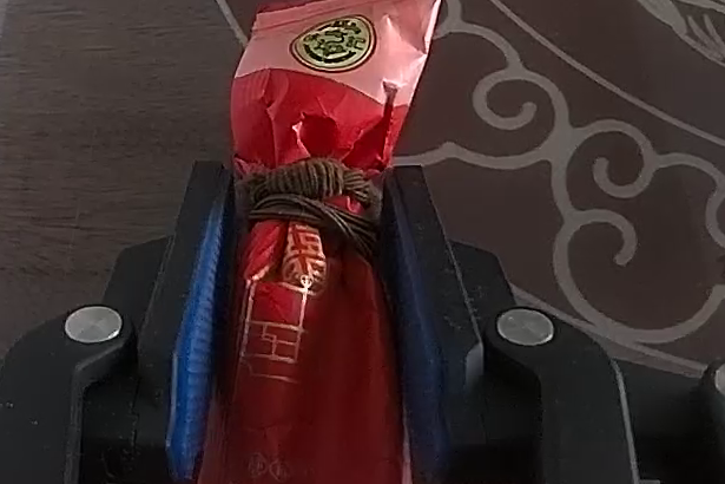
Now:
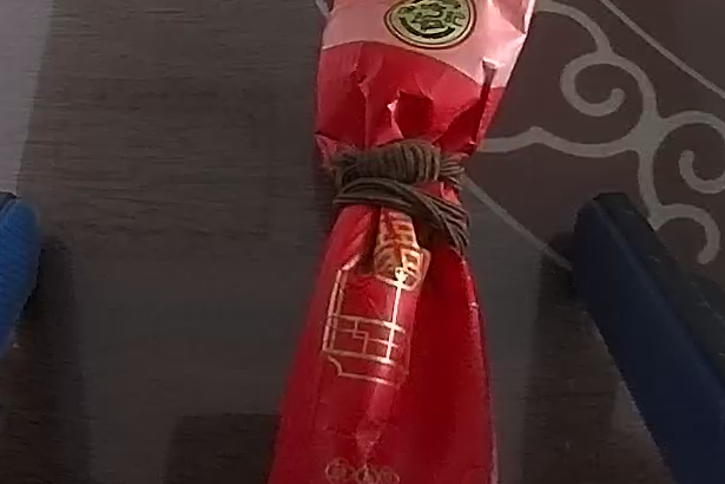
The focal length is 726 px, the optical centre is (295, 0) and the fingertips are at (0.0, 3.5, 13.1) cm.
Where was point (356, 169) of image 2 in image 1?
[265, 187]
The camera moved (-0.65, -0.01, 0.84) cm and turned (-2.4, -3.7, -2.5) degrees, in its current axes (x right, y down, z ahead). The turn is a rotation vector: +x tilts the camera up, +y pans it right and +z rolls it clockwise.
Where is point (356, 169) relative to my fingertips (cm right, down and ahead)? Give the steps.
Match in image 1: (265, 187)
Lens distortion: small
Without the rotation = (265, 187) rotated by (2.4, 3.7, 2.5) degrees = (305, 154)
Shift in x = 305 - 356 = -51 px
Pixels from centre = 305 - 295 = 10 px
Depth = (focal length * move right - pixels from centre * move ahead) / shift = (726 * (-0.65) - 10 * 0.84) / (-51) = (-471.9 - 8.4) / (-51) = -480.3 / (-51) = 9.4 cm
Right of the camera = (x - centre x) * depth / focal length = (356 - 295) * 9.4 / 726 = 0.8 cm
Down from the camera = (y - centre y) * depth / focal length = (169 - 0) * 9.4 / 726 = 2.2 cm
Offset = (right, down, depth) - fingertips = (0.8, 2.2, 9.4) - (0.0, 3.5, 13.1) = (0.8, -1.3, -3.7) cm
Would the fingertips close on that exact spot? no
